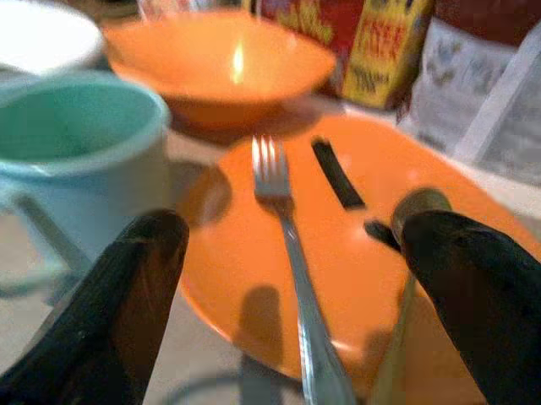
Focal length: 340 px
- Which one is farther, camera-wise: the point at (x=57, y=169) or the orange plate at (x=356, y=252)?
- the orange plate at (x=356, y=252)
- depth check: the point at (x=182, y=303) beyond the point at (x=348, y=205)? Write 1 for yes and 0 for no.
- 0
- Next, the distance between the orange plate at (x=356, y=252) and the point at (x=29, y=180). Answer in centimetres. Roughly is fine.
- 17 centimeters
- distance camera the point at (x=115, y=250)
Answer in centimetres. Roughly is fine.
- 7 centimeters
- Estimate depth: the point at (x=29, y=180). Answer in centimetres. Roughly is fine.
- 12 centimeters
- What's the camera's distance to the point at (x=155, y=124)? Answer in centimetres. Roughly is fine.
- 16 centimeters
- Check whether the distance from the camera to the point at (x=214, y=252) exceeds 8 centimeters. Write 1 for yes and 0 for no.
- 1
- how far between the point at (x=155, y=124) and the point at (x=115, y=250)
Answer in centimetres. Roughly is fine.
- 10 centimeters
